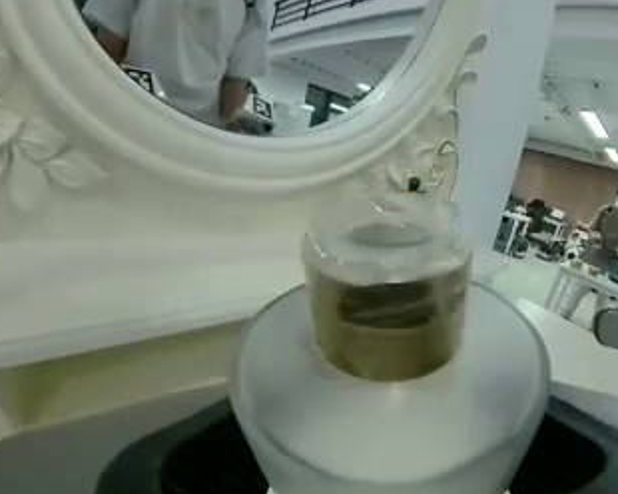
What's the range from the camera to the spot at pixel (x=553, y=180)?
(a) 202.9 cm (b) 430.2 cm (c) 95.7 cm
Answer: (b) 430.2 cm
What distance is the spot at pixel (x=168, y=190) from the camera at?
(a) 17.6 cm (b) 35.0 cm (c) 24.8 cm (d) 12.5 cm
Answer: (c) 24.8 cm
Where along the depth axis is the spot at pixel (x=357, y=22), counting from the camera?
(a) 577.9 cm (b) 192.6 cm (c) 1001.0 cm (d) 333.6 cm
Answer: (d) 333.6 cm
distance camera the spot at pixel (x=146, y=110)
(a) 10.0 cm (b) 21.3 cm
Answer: (b) 21.3 cm
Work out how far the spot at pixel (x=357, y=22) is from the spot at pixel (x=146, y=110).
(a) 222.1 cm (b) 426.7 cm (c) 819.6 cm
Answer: (b) 426.7 cm
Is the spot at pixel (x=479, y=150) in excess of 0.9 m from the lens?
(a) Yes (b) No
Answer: (b) No
